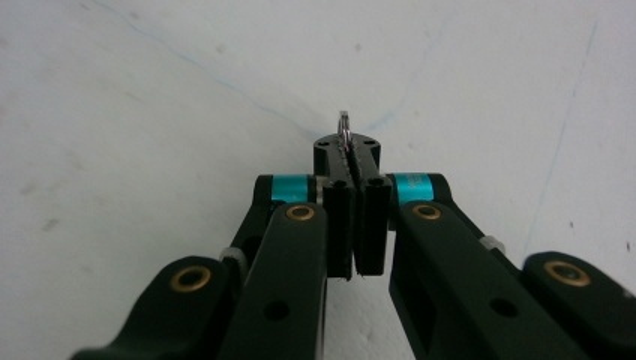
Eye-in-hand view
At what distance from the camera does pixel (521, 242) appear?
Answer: It's roughly 12.9 cm from the lens.
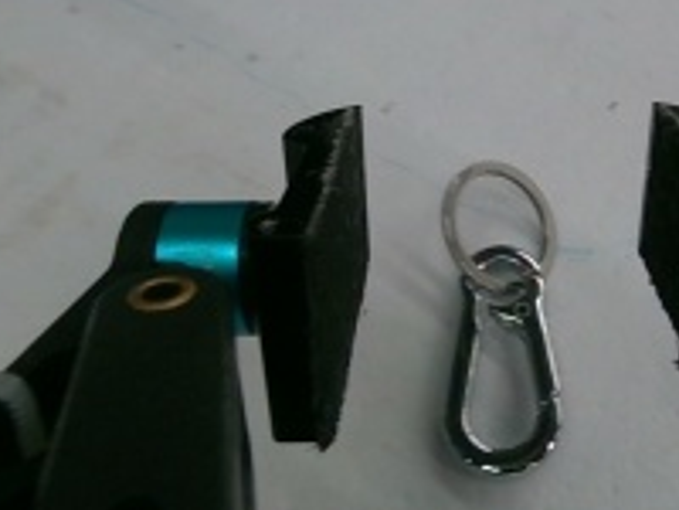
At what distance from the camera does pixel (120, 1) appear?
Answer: It's roughly 20.2 cm from the lens.
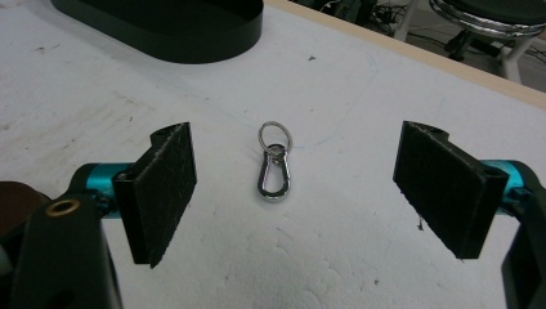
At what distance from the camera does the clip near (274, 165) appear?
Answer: It's roughly 21.0 cm from the lens.
